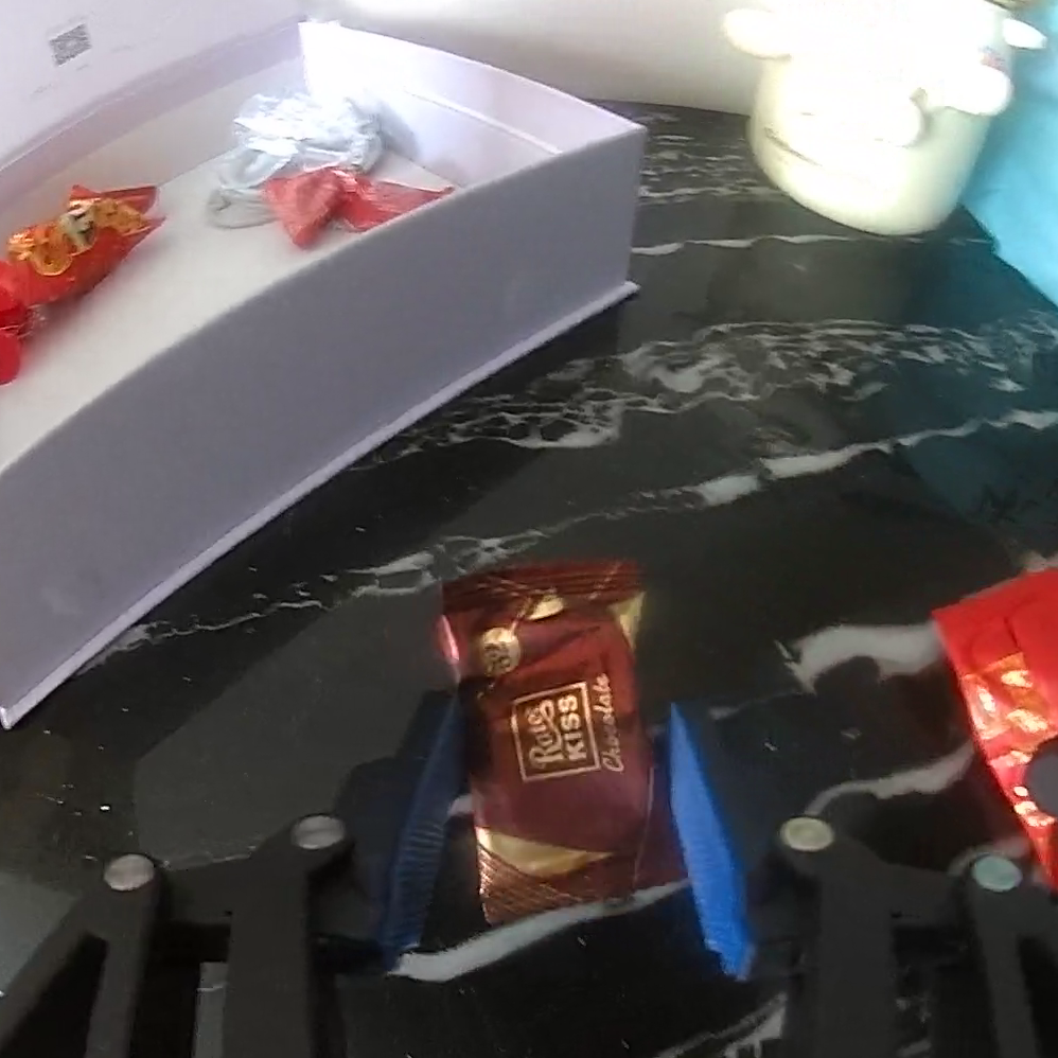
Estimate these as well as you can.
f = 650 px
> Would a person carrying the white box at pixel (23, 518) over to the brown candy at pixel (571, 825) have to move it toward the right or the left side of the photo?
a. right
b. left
a.
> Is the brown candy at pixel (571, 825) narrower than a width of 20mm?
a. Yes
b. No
b.
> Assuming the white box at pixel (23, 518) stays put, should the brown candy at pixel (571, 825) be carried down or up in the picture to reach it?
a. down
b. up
b.
